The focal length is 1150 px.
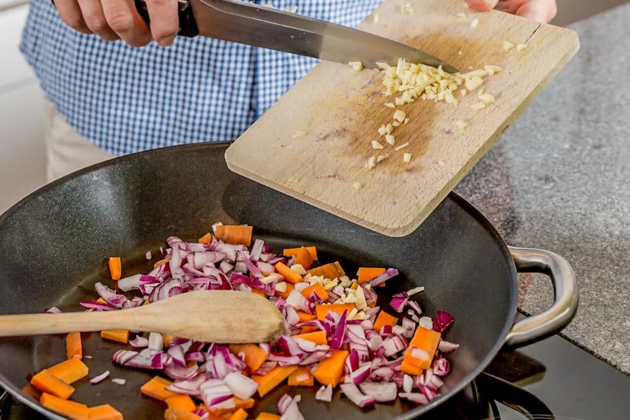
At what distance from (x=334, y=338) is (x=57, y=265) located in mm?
199

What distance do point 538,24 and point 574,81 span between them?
0.56 feet

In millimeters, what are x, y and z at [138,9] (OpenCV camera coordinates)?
(-138, -156, 883)

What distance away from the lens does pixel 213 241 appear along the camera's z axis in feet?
2.67

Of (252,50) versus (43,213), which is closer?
(43,213)

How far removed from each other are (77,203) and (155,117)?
0.41 meters

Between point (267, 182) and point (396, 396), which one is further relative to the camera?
point (267, 182)

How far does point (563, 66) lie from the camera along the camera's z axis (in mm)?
905

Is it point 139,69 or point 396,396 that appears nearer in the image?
point 396,396

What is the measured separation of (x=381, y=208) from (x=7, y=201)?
4.23 feet

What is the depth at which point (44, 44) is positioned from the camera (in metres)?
1.22

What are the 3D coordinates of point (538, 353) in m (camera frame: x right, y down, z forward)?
(0.14, 0.09, 0.74)

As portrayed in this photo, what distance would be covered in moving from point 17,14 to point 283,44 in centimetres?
103

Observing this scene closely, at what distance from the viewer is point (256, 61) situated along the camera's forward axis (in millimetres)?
1160

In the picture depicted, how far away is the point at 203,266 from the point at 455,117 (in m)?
0.22

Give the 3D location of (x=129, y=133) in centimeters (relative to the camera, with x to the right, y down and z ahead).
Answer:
(-20, -8, 120)

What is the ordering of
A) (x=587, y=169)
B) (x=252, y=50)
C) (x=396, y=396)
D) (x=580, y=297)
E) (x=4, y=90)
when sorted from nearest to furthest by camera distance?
1. (x=396, y=396)
2. (x=580, y=297)
3. (x=587, y=169)
4. (x=252, y=50)
5. (x=4, y=90)

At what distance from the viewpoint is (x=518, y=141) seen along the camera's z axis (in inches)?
39.3

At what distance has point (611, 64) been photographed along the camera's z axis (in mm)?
1115

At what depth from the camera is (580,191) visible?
92cm

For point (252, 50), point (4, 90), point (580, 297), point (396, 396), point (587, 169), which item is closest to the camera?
point (396, 396)

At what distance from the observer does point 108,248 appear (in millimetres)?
801

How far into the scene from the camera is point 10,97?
73.3 inches
